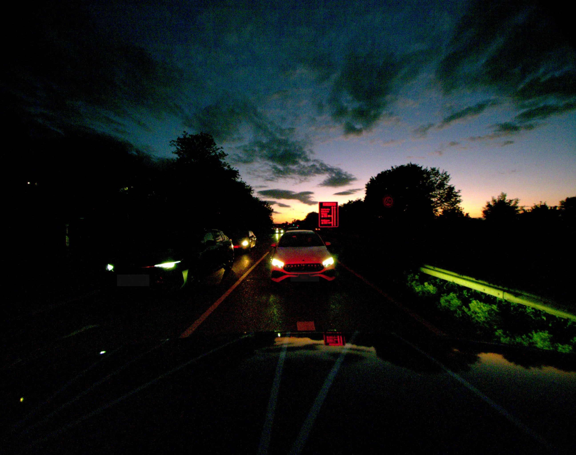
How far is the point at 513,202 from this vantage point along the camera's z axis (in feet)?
91.4

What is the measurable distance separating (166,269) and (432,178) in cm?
3471

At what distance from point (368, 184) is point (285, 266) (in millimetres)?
39379

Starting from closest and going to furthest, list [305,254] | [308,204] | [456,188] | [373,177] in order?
[305,254], [308,204], [456,188], [373,177]

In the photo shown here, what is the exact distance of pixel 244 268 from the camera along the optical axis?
8.71m

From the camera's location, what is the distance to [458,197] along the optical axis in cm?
2868

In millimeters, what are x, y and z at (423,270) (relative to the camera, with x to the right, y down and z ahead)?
(2986, 895, 4483)

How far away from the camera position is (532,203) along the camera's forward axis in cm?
4988

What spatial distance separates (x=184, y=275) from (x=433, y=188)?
3375 centimetres

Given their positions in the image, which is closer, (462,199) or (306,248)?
(306,248)

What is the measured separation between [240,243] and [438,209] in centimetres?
3107

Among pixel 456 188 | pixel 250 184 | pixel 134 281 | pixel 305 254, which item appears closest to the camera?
pixel 134 281

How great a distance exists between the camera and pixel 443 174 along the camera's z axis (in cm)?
2888

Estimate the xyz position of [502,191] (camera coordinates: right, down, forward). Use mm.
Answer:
(30593, -5454, 29054)

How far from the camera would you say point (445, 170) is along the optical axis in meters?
28.8

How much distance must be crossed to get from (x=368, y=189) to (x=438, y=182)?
1296 centimetres

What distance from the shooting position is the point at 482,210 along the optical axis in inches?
1206

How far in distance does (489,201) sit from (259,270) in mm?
38879

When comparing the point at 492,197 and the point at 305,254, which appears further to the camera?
the point at 492,197

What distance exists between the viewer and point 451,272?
14.3 feet

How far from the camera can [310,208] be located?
86.5ft

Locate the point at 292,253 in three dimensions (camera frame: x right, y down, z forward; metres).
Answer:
(0.10, 0.70, 5.87)

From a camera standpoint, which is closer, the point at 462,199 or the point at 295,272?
the point at 295,272
